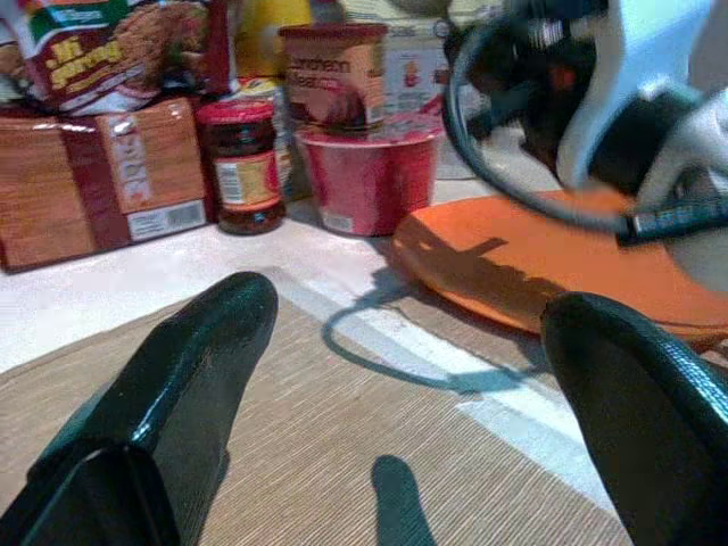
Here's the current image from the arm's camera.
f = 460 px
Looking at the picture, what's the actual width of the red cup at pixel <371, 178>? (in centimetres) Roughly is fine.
about 10 centimetres
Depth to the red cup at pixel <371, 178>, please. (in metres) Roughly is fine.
about 0.36 metres
